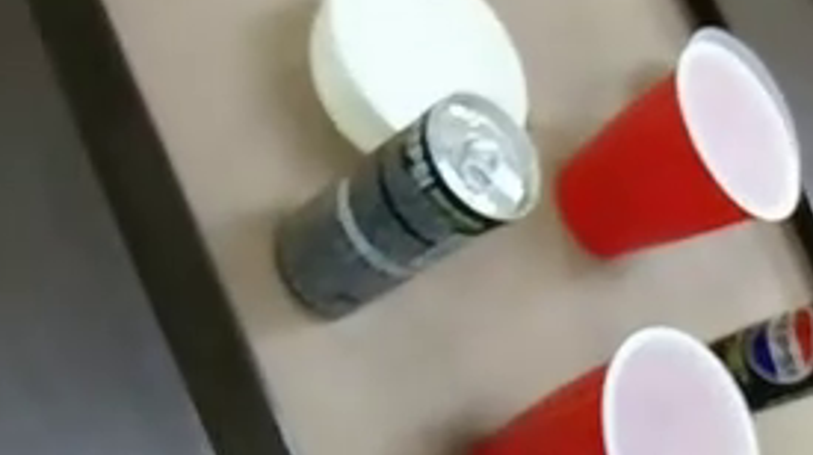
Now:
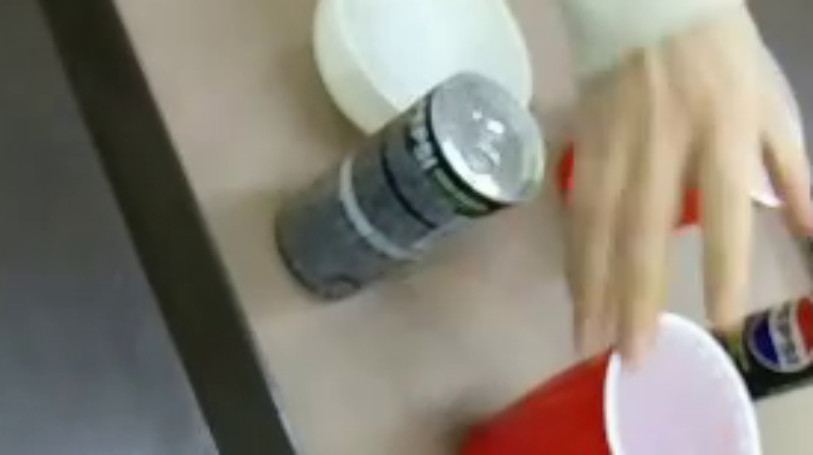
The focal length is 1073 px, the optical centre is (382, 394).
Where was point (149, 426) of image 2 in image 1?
[153, 447]
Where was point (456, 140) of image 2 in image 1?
[452, 159]
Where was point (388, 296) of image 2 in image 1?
[387, 314]
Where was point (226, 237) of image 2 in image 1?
[226, 258]
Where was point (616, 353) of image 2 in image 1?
[613, 367]
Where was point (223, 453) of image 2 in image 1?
out of view
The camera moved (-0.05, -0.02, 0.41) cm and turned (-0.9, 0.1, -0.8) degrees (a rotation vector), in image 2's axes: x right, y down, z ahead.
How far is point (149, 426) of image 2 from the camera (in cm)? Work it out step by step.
Same point in image 1: (153, 447)
Lens distortion: small
With the camera's turn undone = (153, 447) rotated by (0.9, -0.1, 0.8) degrees = (151, 427)
Disparity in x = 151 − 149 = 2 px, too small to triangulate
Depth ≈ 38.7 cm
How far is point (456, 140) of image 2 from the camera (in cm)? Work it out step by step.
Same point in image 1: (452, 159)
Lens distortion: small
With the camera's turn undone = (452, 159) rotated by (0.9, -0.1, 0.8) degrees = (454, 142)
Disparity in x = 454 − 456 = -2 px, too small to triangulate
Depth ≈ 36.3 cm
